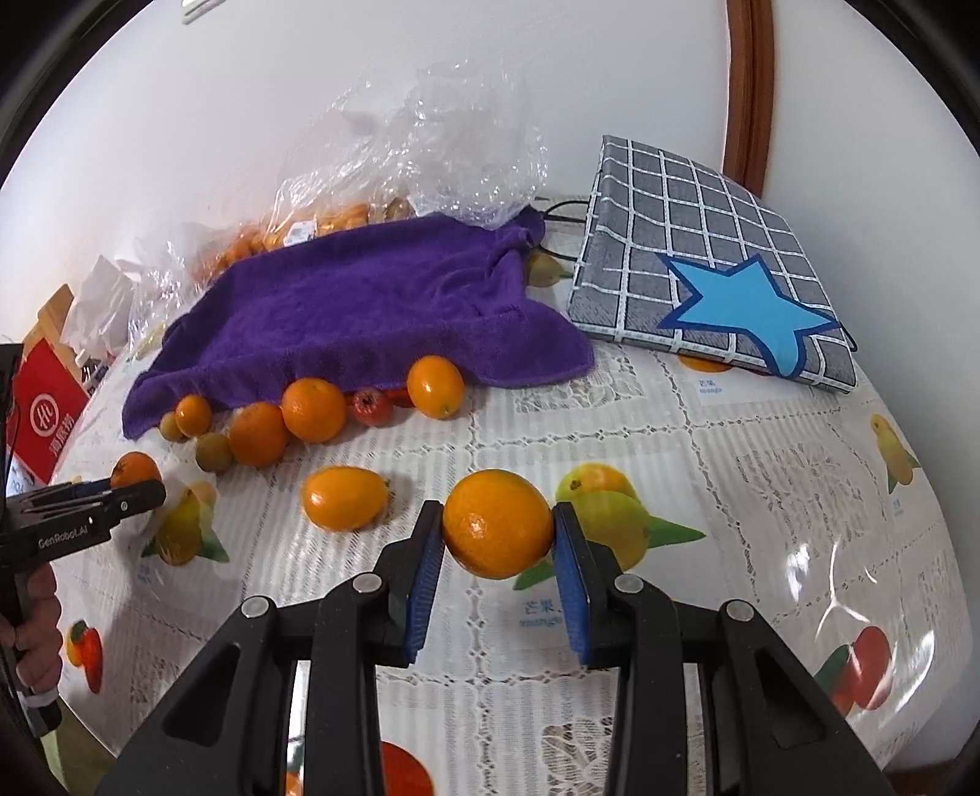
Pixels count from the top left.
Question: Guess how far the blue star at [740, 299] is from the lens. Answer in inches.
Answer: Along the camera's viewing axis, the blue star at [740, 299] is 9.5 in out.

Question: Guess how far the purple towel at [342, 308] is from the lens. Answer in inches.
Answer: Along the camera's viewing axis, the purple towel at [342, 308] is 11.8 in out.

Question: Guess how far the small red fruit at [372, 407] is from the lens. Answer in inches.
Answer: Along the camera's viewing axis, the small red fruit at [372, 407] is 8.1 in out.

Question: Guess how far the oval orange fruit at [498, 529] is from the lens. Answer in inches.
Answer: Along the camera's viewing axis, the oval orange fruit at [498, 529] is 3.9 in out.

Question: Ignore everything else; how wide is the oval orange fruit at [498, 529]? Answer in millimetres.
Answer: Width-wise, the oval orange fruit at [498, 529] comes in at 31 mm.

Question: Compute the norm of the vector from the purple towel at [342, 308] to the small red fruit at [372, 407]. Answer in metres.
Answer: The estimated distance from the small red fruit at [372, 407] to the purple towel at [342, 308] is 0.144 m.

